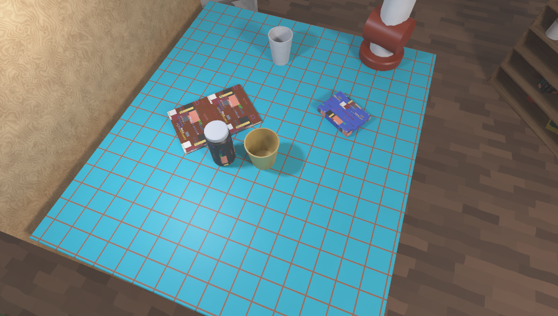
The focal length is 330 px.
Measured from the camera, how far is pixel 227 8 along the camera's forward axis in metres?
1.221

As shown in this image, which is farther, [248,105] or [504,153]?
[504,153]

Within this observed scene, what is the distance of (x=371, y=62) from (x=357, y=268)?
635 mm

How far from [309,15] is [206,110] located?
5.714 ft

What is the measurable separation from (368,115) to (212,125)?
0.446 meters

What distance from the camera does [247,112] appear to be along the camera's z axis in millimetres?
969

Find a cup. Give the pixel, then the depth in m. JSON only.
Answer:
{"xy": [280, 48], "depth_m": 1.001}

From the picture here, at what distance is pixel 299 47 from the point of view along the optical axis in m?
1.116

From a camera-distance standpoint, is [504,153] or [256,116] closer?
[256,116]

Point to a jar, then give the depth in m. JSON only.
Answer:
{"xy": [220, 143], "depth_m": 0.791}

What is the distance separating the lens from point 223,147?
808 millimetres

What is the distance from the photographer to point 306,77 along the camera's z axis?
1.047 metres

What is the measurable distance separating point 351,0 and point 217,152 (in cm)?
214.4

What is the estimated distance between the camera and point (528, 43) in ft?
6.032

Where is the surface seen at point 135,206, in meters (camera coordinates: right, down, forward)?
(-0.366, 0.123, 0.837)

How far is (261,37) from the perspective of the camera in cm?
114.2

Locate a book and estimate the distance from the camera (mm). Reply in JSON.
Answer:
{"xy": [210, 109], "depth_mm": 976}

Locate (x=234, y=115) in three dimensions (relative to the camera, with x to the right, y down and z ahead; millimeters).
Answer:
(-130, -125, 964)

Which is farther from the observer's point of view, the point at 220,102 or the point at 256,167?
the point at 220,102

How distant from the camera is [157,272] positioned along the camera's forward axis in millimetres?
756
